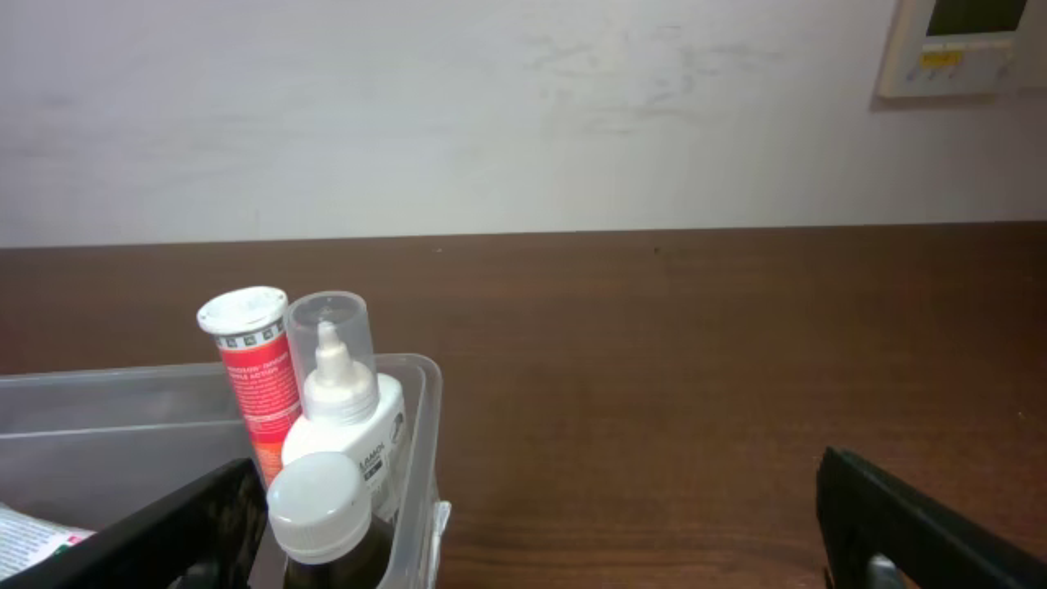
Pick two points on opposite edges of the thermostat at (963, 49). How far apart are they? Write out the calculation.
Actual size ≈ 11.4 cm
Endpoints: (887, 49), (1015, 49)
Size in the image = 1015 - 887 = 128 px
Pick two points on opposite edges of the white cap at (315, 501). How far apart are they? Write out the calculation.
Actual size ≈ 3.3 cm
Endpoints: (296, 462), (343, 556)
Size in the image = √((343 - 296)² + (556 - 462)²) = 105 px
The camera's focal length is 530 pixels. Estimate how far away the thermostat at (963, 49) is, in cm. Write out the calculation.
Depth = focal length × actual size / size in the image = 530 × 11.4 / 128 = 47.2 cm
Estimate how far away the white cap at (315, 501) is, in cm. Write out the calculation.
Depth = focal length × actual size / size in the image = 530 × 3.3 / 105 = 16.7 cm
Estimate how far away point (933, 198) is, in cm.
57.9
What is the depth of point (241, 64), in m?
0.549
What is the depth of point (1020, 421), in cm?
33.1
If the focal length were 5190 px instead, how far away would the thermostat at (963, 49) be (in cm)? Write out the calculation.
Depth = focal length × actual size / size in the image = 5190 × 11.4 / 128 = 462.2 cm
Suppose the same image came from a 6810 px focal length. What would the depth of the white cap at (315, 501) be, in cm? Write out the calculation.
Depth = focal length × actual size / size in the image = 6810 × 3.3 / 105 = 214.0 cm
